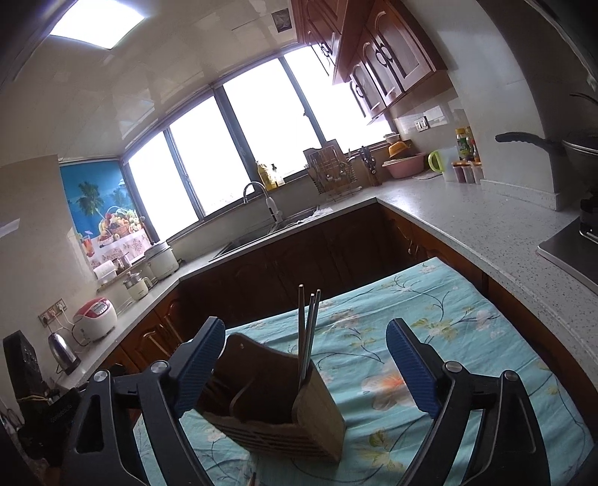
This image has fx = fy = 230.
the spot at pixel 244,171 distance to camera: 191.2 cm
the holder located at 277,411-to-spot at pixel 219,380 depth gap: 3.5 cm
depth reading for the spot at pixel 249,102: 168.1 cm
depth offset the spot at pixel 250,331 relative to the spot at pixel 361,328: 14.3 cm
the spot at pixel 312,429 depth value: 17.2 cm
d(the spot at pixel 164,380, the holder located at 277,411): 19.7 cm
Distance (the spot at pixel 249,102, the spot at pixel 361,328): 205.5 cm
